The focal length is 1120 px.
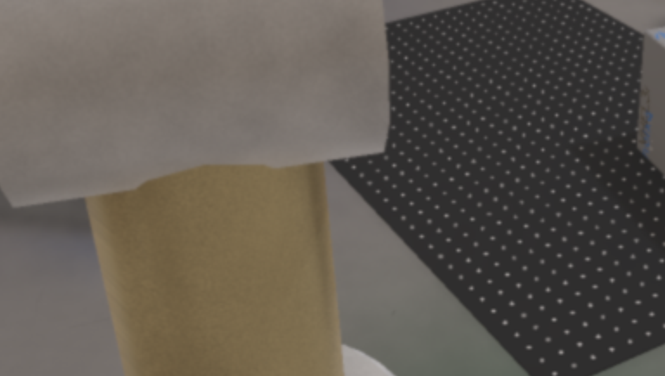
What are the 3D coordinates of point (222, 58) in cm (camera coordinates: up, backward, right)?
(3.0, -26.0, -2.5)

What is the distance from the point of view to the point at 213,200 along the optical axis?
289mm

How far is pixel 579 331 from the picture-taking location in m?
0.456

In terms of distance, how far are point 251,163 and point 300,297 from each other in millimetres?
49

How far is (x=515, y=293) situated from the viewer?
48.1cm

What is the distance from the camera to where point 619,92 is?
2.064 ft

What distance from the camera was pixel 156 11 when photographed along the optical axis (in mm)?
255

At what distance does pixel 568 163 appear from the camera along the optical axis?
1.862 feet

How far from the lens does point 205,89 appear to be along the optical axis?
0.262 metres

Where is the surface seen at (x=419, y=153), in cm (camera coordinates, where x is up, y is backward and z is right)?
(1.8, -58.9, 4.6)

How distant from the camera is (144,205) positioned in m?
0.292

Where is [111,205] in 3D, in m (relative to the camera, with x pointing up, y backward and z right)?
(-0.004, -0.298, -0.056)

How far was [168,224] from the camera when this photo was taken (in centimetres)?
29.4
